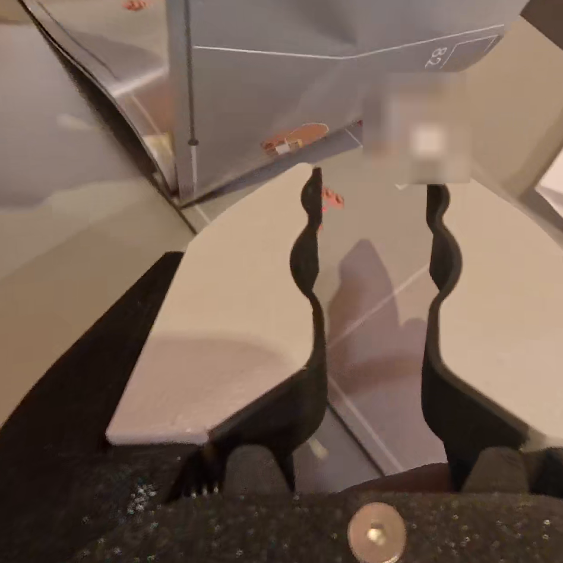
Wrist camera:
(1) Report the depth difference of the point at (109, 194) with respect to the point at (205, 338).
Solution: 132 millimeters
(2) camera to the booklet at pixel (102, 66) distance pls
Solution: 196 millimeters
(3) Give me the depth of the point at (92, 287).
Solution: 198 millimeters
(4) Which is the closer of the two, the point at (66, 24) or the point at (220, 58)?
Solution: the point at (220, 58)
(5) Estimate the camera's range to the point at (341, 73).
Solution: 154 millimeters
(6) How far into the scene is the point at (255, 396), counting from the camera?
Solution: 73 millimeters
